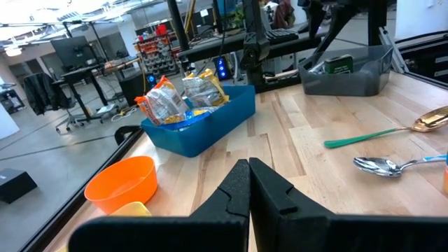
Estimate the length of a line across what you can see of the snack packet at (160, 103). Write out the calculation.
Real span ~ 9.5 cm
Opposite edges: (146, 114), (176, 92)
Span in pixels = sqrt((176 - 146)**2 + (114 - 92)**2) = 37 px
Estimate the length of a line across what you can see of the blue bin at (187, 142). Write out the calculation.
Real span ~ 27.0 cm
Opposite edges: (154, 144), (254, 102)
Span in pixels = sqrt((254 - 154)**2 + (144 - 102)**2) = 108 px
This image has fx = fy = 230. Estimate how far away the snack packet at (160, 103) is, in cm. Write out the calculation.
Depth = focal length * real span / span in pixels = 230 * 9.5 / 37 = 59.1 cm
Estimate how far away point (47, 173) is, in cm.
281.1
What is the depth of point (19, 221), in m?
2.024
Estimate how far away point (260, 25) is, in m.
0.653
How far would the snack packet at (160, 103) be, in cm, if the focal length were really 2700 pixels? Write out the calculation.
Depth = focal length * real span / span in pixels = 2700 * 9.5 / 37 = 693.2 cm
